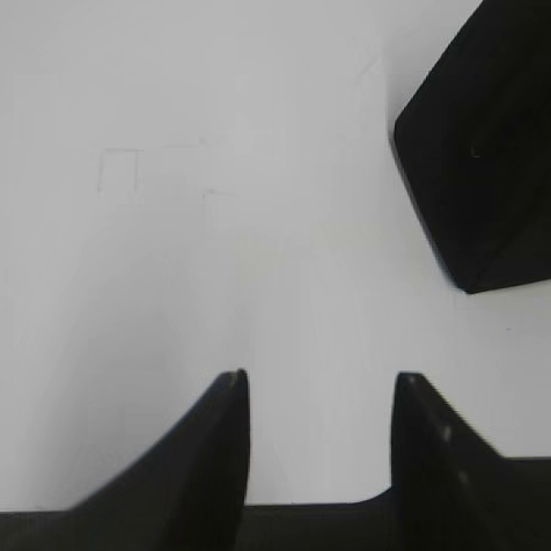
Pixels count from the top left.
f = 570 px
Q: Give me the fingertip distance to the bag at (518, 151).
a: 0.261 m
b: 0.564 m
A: a
